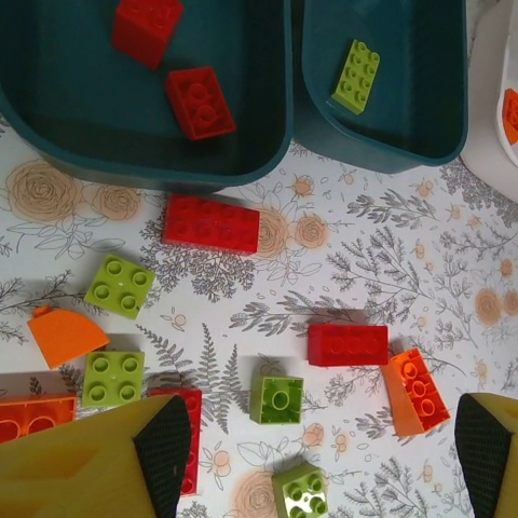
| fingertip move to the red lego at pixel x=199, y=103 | Left: 0.083 metres, up: 0.043 metres, forward: 0.239 metres |
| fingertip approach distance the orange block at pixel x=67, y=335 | 0.117 metres |
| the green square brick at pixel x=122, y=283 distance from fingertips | 0.202 metres |
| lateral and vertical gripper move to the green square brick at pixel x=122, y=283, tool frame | Left: 0.120 metres, down: 0.053 metres |
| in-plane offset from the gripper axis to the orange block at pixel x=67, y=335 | Left: 0.137 metres, down: 0.064 metres |
